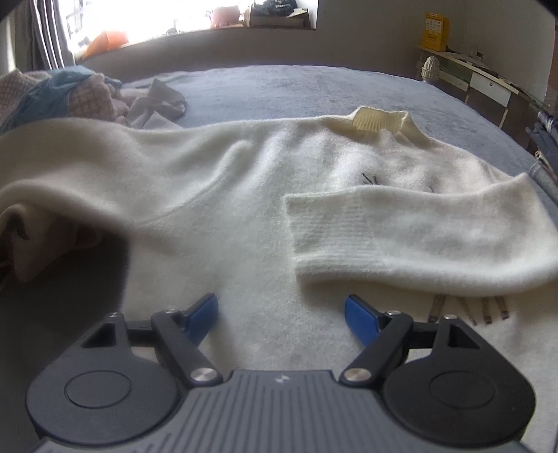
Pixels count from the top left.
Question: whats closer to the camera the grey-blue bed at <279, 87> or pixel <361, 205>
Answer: pixel <361, 205>

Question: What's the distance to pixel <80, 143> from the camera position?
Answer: about 20.2 centimetres

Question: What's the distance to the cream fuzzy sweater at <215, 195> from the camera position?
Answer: about 21.7 centimetres

